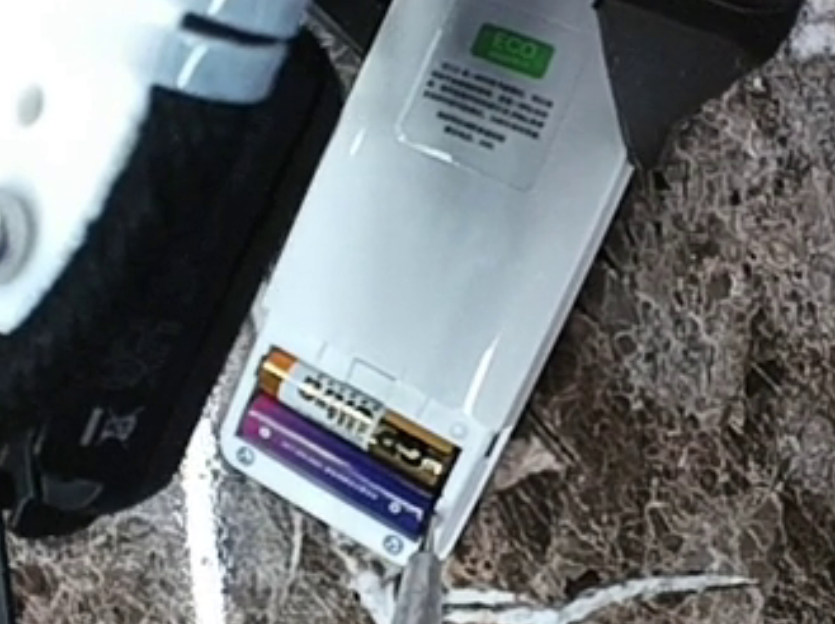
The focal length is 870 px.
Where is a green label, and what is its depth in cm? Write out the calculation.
Position in the image: (503, 46)
Endpoints: (478, 37), (549, 64)
Size in the image = sqrt((549 - 478)^2 + (64 - 37)^2) = 76 px
Real size: about 1.4 cm
Depth = focal length * real size / size in the image = 870 * 1.4 / 76 = 16.0 cm
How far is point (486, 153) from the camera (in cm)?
15.6
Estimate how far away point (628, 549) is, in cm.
18.5
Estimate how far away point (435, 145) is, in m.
0.159
